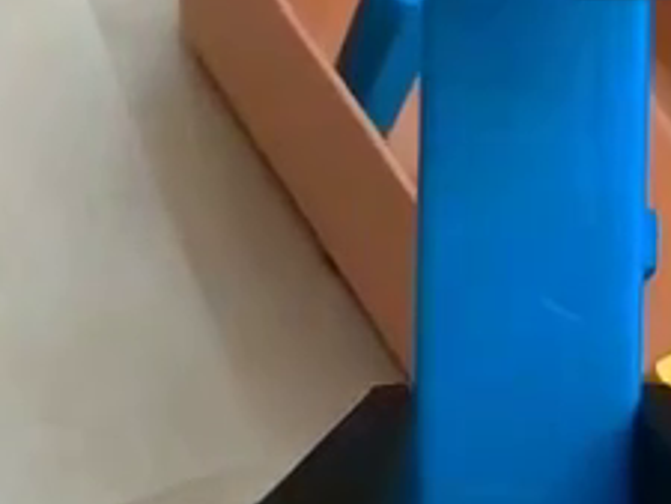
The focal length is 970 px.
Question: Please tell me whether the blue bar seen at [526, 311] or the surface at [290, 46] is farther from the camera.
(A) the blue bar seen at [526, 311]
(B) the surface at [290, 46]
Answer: B

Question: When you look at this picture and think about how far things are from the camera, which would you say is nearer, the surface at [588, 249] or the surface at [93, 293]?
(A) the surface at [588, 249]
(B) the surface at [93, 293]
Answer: A

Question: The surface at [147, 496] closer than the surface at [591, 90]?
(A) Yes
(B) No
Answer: B

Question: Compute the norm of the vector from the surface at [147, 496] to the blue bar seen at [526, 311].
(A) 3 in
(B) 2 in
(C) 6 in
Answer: C

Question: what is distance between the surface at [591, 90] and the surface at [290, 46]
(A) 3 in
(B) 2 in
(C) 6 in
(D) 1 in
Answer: C

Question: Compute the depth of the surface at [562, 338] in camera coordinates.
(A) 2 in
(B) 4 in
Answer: B

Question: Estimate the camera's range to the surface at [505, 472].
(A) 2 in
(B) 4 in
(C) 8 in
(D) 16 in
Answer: B

